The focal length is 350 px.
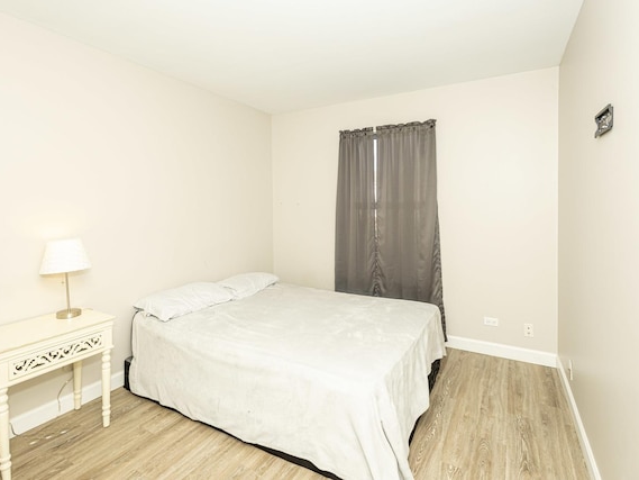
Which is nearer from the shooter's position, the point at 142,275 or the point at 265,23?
the point at 265,23

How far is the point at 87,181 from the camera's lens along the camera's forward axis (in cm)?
252

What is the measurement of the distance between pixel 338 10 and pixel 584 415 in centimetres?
285

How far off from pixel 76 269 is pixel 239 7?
191cm

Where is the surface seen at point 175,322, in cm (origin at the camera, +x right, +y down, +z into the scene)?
(-108, 61, 259)

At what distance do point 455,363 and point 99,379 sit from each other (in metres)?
3.02

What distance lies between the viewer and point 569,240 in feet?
8.59

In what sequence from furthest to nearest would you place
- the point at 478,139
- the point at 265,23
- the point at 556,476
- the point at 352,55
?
the point at 478,139 → the point at 352,55 → the point at 265,23 → the point at 556,476

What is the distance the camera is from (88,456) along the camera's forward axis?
6.56 feet

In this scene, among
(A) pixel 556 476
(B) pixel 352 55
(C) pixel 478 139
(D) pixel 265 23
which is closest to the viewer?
(A) pixel 556 476

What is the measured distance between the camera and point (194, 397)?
7.55 ft

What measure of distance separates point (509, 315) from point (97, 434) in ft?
11.4

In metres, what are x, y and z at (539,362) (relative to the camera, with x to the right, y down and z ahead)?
(1.99, 1.11, 3.24)

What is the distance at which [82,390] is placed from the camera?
254 centimetres

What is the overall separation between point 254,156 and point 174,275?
1758 mm

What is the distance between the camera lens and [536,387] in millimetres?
2822

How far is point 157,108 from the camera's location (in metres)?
3.01

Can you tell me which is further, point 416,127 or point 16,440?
point 416,127

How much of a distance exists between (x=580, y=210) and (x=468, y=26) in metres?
1.42

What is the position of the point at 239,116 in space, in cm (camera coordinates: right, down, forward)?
(-91, -140, 395)

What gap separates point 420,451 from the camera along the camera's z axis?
207 cm

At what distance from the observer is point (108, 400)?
2269 millimetres

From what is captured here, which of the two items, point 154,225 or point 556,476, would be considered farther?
point 154,225
